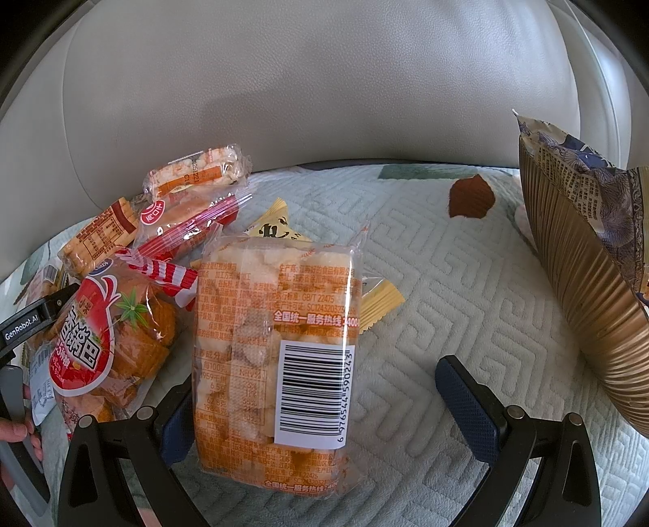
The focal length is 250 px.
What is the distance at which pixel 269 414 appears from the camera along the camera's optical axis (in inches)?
2.49

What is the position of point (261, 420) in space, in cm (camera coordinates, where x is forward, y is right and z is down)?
(6.3, -1.9, 4.0)

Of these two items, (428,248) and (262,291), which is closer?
(262,291)

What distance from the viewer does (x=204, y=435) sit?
2.46 inches

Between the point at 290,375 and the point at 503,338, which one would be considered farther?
the point at 503,338

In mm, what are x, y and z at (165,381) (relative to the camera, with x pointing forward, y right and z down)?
(95, -77, 47)

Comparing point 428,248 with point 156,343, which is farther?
point 428,248

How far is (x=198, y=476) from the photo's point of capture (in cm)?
6.9

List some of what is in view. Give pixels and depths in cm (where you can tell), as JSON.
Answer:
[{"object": "white barcode label", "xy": [314, 395], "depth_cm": 6.4}, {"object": "pale green quilted seat cover", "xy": [426, 283], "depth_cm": 11.3}, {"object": "gold-ribbed foil bag", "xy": [584, 283]}]

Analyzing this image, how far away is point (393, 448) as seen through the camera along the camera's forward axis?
7.5cm

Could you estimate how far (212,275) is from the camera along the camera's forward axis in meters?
0.072

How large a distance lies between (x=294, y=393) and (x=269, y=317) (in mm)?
22

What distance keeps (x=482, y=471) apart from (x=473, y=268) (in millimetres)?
97

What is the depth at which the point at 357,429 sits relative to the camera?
0.081m

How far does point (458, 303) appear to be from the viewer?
0.345 ft

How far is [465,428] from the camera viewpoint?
68 millimetres

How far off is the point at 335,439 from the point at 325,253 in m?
0.054

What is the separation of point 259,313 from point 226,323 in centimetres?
1.1
